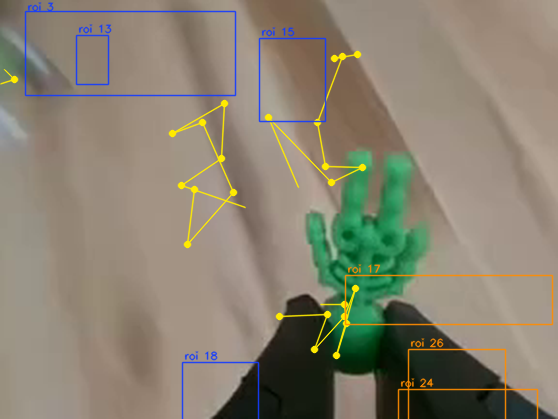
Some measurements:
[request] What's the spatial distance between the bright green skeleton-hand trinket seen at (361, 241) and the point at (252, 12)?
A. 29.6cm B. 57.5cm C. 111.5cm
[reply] A
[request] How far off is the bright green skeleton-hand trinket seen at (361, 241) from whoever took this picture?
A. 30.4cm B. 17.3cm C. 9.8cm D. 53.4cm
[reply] C
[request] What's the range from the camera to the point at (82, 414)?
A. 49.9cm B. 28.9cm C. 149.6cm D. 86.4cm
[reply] B
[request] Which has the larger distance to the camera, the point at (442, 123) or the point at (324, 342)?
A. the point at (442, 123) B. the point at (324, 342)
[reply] A
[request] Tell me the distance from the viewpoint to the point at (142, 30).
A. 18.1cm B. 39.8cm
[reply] B
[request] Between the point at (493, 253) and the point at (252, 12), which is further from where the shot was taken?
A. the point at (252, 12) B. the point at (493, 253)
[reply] A
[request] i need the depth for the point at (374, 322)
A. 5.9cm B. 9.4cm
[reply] B
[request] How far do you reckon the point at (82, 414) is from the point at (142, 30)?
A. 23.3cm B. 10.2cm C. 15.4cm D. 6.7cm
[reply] A
